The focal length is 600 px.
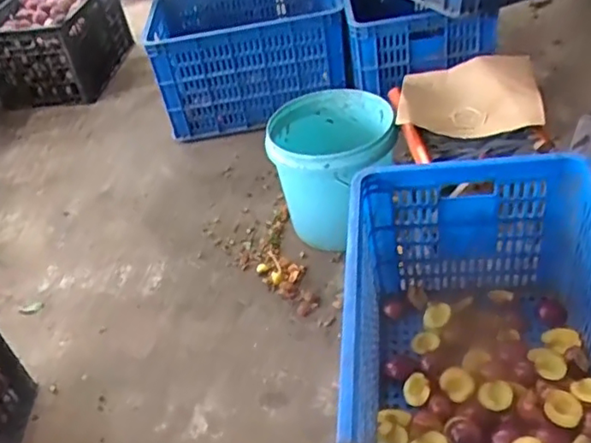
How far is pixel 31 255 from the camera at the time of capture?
142.4 cm

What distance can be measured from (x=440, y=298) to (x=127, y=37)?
159.3cm

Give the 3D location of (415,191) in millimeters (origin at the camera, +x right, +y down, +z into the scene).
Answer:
(203, -52, 1024)

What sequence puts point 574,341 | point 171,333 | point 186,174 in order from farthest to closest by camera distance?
point 186,174
point 171,333
point 574,341

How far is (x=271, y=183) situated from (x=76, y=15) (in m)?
0.899

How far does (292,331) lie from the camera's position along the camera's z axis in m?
1.184

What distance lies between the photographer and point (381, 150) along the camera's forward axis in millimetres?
1162

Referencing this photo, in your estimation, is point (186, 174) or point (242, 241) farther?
point (186, 174)

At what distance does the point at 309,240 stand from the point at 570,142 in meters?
0.596

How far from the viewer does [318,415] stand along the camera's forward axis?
1.037 metres

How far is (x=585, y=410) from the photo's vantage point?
32.78 inches

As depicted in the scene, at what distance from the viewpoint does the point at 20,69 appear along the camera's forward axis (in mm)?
1921

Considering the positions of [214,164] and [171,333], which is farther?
[214,164]

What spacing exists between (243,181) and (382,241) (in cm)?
55.9

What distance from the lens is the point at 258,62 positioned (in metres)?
1.604

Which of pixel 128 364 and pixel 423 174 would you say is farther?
pixel 128 364

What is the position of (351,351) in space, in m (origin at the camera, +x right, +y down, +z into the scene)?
(0.070, 0.161, 0.750)

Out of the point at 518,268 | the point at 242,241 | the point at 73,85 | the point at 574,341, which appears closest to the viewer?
the point at 574,341

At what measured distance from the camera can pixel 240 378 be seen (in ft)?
3.676

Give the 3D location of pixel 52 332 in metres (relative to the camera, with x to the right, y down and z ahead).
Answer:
(-0.508, 0.232, 1.258)

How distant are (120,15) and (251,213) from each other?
43.42 inches

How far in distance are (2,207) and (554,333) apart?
1.427 m

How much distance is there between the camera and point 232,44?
1.556 metres
